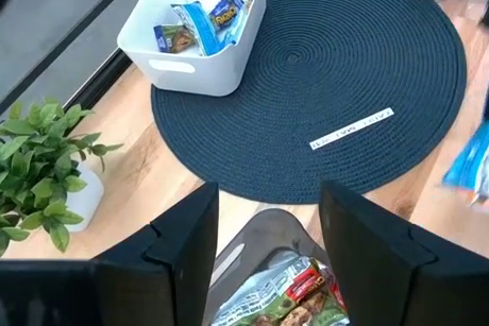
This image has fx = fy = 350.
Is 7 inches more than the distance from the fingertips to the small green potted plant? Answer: no
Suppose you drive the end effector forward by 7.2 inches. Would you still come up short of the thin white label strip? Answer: yes
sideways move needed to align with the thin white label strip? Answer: 5.4 inches right
